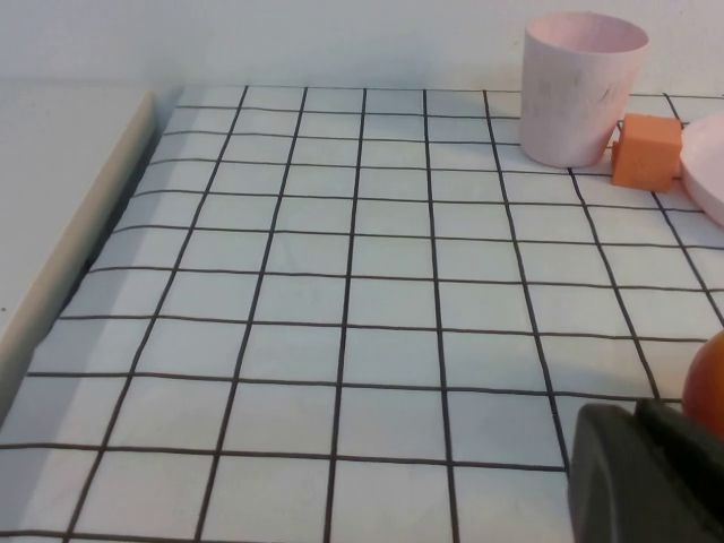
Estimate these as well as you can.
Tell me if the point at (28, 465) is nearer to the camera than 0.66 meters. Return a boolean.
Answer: true
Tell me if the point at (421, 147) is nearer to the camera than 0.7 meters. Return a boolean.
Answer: true
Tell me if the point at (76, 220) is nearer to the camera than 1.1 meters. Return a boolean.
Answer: true
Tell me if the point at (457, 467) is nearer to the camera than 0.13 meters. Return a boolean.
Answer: false
